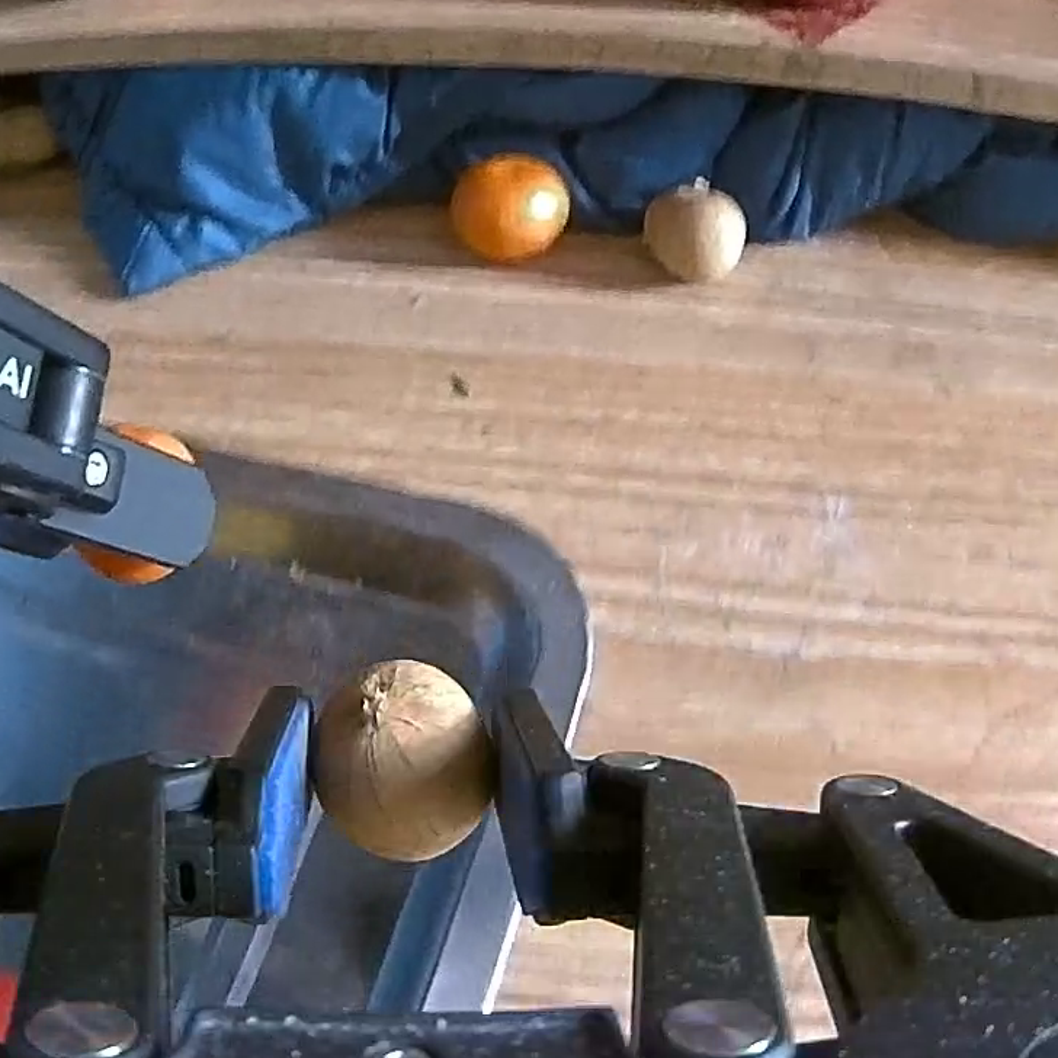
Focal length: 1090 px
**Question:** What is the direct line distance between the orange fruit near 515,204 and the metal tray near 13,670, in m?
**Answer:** approximately 0.178 m

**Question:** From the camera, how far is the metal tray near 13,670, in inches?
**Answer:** approximately 9.0 in

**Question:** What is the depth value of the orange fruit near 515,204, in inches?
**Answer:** approximately 11.5 in

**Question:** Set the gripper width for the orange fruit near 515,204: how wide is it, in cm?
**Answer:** approximately 3.3 cm

